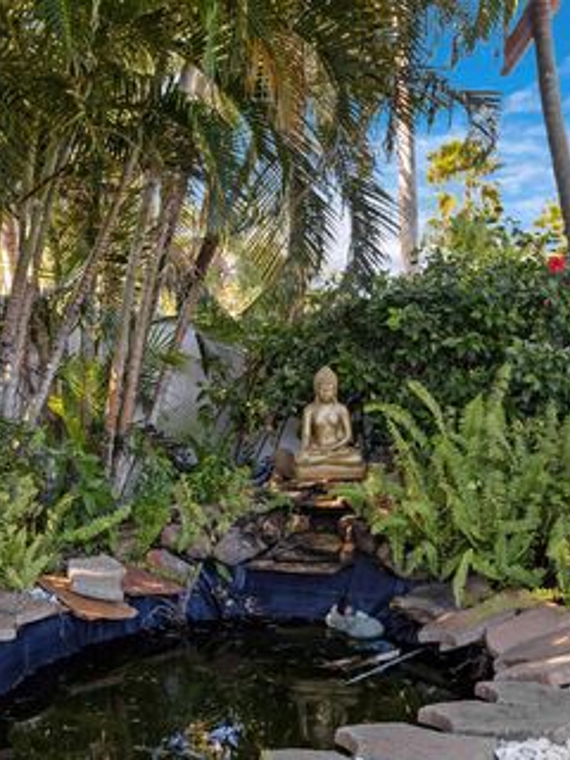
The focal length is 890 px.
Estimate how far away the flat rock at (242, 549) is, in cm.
549.2
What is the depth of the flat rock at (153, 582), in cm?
506.6
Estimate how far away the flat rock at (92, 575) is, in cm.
473.4
